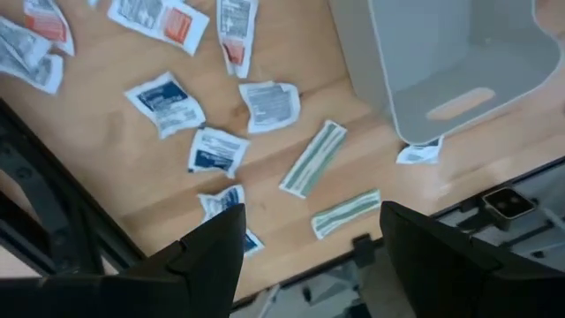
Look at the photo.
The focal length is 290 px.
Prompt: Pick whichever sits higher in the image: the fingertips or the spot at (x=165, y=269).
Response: the fingertips

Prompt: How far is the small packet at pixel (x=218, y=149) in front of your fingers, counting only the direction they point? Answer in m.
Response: 0.153

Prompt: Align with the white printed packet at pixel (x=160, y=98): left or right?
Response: left

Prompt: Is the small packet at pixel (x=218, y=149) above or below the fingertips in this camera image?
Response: above

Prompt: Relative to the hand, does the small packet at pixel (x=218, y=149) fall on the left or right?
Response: left

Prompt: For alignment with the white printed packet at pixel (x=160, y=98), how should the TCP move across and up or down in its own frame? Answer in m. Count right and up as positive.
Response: [-0.110, 0.025]

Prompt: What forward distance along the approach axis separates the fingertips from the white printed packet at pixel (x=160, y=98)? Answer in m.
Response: 0.135

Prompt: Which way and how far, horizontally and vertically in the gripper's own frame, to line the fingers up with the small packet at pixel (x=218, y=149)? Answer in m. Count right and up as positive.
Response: [-0.071, -0.024]

